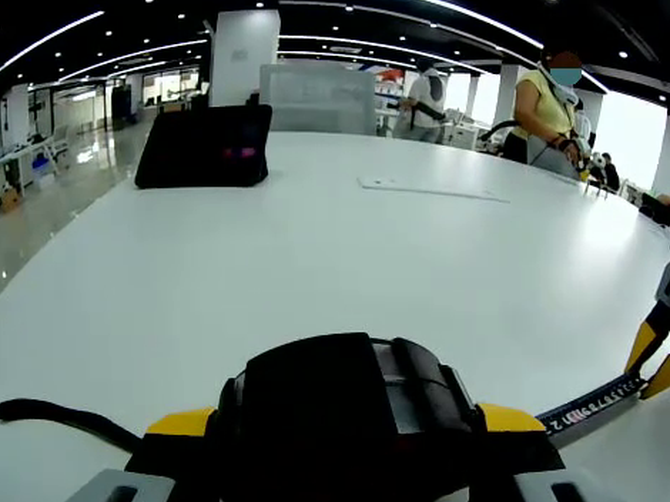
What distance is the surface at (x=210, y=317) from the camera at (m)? 0.202
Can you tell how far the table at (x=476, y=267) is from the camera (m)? 0.291
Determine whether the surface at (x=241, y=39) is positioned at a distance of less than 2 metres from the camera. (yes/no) no
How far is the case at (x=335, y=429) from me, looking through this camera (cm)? 6.1
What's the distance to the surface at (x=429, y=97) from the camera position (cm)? 236.4
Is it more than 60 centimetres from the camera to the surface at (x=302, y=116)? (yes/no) yes
